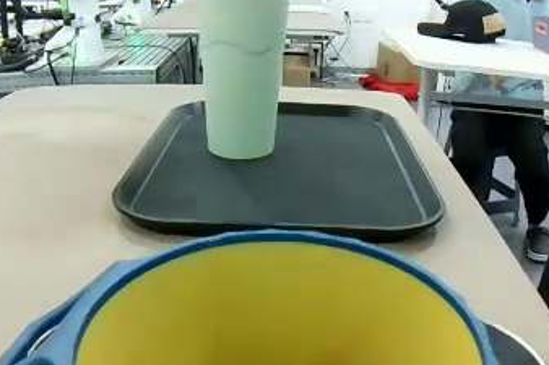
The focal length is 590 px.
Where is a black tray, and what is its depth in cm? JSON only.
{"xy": [345, 172], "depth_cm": 54.6}
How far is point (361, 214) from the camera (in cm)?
46.6
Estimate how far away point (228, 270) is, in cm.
13.0
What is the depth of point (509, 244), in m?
2.303
